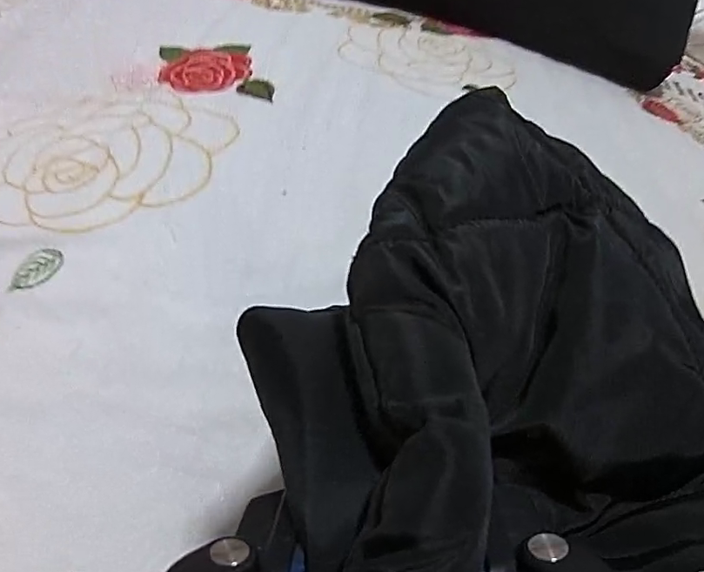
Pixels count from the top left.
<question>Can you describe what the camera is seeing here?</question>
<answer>A dark, padded fabric item with stitched seams rests on a white cloth decorated with flowers and leaves. Parts of the gripper, with two round metal screw heads, show along the bottom edge. Another dark object is partly visible at the top right.</answer>
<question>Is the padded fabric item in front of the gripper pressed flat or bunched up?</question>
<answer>It is bunched up, with folds and a raised peak.</answer>
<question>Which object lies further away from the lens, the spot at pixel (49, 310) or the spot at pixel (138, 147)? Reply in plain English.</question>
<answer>Between the spot at pixel (138, 147) and the spot at pixel (49, 310), the one that lies farther from the camera is the spot at pixel (138, 147).</answer>
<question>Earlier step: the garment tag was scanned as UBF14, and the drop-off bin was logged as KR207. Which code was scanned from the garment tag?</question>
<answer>The garment tag was scanned as UBF14.</answer>
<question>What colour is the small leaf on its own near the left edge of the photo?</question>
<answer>The small leaf is green.</answer>
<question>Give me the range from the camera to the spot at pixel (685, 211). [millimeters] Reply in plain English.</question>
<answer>The camera sees the spot at pixel (685, 211) at a depth of 463 mm.</answer>
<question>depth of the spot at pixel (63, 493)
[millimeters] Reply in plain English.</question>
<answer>The camera is separated from the spot at pixel (63, 493) by 204 mm.</answer>
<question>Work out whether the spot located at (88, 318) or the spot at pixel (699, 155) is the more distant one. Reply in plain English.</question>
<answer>As for the spot located at (88, 318) and the spot at pixel (699, 155), the farther away is the spot at pixel (699, 155).</answer>
